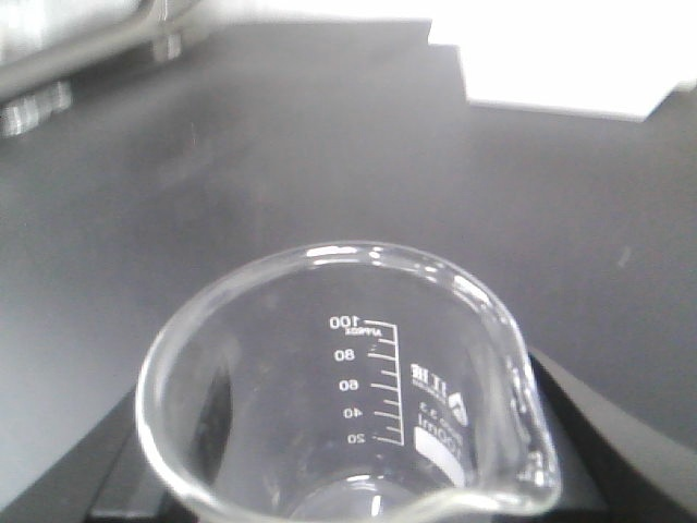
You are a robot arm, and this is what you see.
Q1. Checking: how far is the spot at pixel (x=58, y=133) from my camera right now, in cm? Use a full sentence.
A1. Along the camera's viewing axis, the spot at pixel (x=58, y=133) is 64 centimeters out.

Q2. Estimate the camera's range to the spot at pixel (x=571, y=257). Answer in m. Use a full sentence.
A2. The range from the camera to the spot at pixel (x=571, y=257) is 0.26 meters.

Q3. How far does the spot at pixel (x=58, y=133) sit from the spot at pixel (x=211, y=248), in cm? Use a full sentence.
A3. Measured point to point, the spot at pixel (x=211, y=248) and the spot at pixel (x=58, y=133) are 41 centimeters apart.

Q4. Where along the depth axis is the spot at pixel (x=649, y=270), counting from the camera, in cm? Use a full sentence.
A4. In camera coordinates, the spot at pixel (x=649, y=270) has a depth of 24 centimeters.

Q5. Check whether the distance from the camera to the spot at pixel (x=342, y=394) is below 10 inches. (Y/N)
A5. Y

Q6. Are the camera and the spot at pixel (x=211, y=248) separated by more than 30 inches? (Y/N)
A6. N

